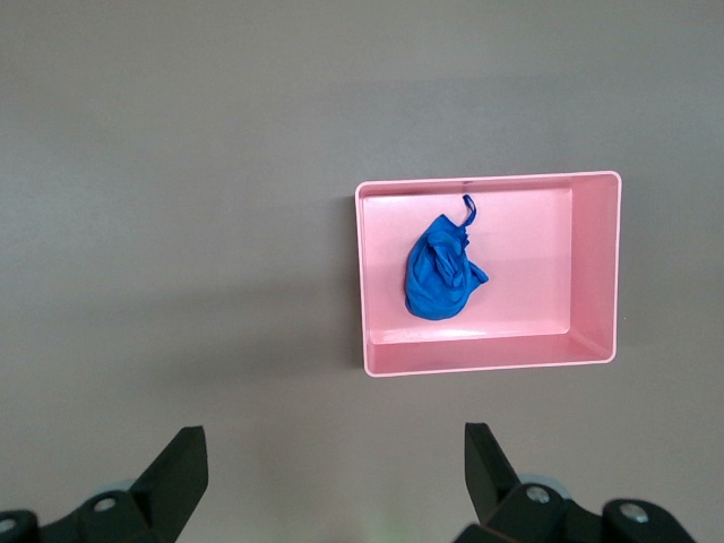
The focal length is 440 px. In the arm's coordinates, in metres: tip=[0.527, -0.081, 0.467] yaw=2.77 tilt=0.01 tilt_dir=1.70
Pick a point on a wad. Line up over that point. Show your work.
Wad: pixel (442, 277)
Going straight down, the gripper lands at: (352, 274)
Offset right in the image ≈ 0.121 m
Offset up in the image ≈ 0.000 m
Image right, in the arm's axes = (cos(yaw), sin(yaw)) = (cos(2.77), sin(2.77)) = (-0.932, 0.363)
Image up, in the arm's axes = (-sin(yaw), cos(yaw)) = (-0.363, -0.932)
Move = offset right * image right + offset up * image up = 0.121 * (-0.932, 0.363) + 0.000 * (-0.363, -0.932) = (-0.113, 0.044) m
New position = tip + move = (0.527, -0.081) + (-0.113, 0.044) = (0.414, -0.037) m
Distance to move = sqrt((-0.113)^2 + 0.044^2) = 0.121 m
Lined up before the move (within 0.02 m)? 0.121 >= 0.02, so no
